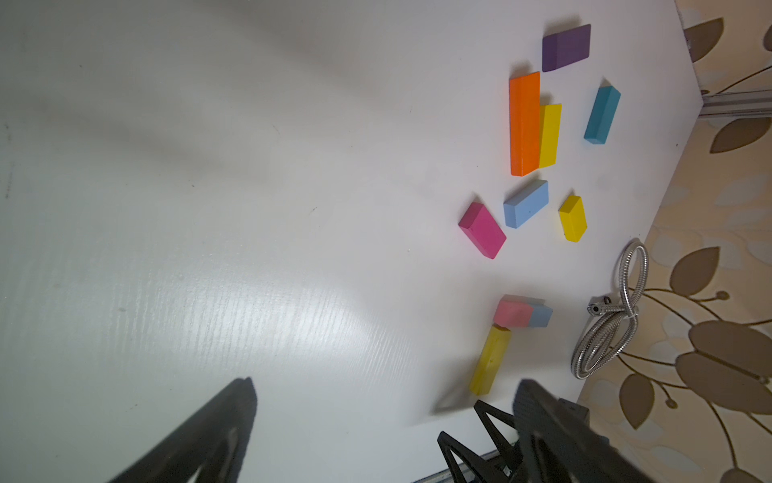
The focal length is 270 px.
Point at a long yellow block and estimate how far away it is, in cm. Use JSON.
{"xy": [499, 334], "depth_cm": 34.7}
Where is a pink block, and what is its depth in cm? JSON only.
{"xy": [478, 223], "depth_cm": 27.1}
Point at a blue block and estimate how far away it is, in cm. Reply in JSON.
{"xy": [607, 99], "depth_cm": 33.1}
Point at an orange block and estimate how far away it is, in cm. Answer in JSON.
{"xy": [524, 86], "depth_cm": 25.4}
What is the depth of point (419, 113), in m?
0.219
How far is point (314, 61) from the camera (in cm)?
17.1
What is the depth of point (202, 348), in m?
0.181
